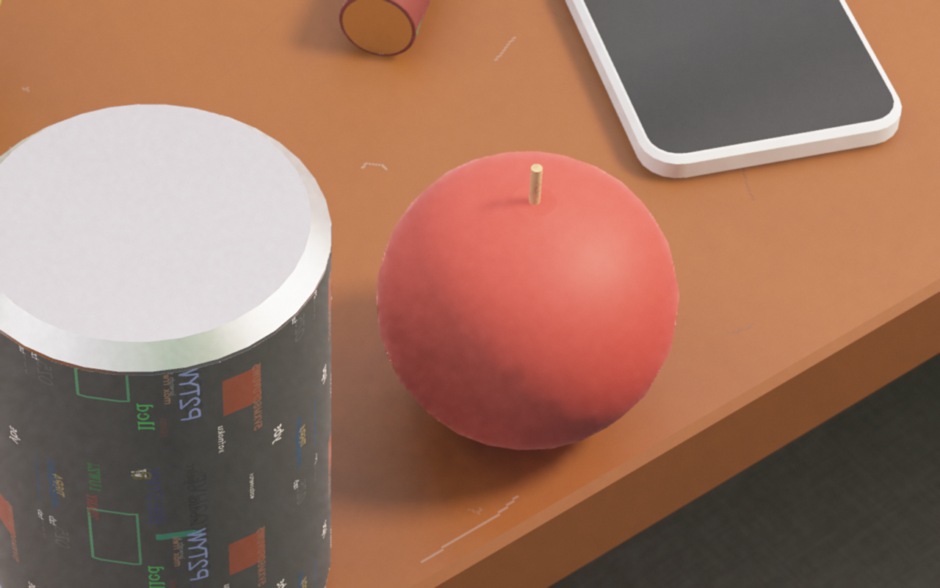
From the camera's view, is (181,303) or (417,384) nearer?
(181,303)

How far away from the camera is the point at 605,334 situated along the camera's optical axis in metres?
0.643

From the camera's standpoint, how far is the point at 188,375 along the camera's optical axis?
0.556 m

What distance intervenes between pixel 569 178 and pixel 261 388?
11.6 centimetres

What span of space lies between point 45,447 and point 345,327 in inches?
5.63

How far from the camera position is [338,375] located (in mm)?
697

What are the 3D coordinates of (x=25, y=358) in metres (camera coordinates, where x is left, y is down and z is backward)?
(0.085, 0.012, -0.560)

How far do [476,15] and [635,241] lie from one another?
0.506 feet

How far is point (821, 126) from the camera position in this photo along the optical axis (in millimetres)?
751

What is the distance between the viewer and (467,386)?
0.647m

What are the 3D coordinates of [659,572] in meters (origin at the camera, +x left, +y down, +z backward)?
(-0.093, 0.137, -1.443)

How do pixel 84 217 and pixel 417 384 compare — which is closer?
pixel 84 217

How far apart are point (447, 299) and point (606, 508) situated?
0.075 metres

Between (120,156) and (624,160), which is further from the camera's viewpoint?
(624,160)

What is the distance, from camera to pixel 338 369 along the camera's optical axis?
0.698m

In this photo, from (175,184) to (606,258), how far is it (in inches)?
4.30

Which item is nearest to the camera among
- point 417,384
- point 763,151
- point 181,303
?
point 181,303

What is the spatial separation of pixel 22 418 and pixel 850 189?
0.845 feet

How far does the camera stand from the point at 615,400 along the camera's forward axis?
0.655m

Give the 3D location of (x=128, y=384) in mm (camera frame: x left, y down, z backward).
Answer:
(65, 17, -556)

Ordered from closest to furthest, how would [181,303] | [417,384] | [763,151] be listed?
[181,303] → [417,384] → [763,151]

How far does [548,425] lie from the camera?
65.2 centimetres

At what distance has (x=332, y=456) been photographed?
679 millimetres
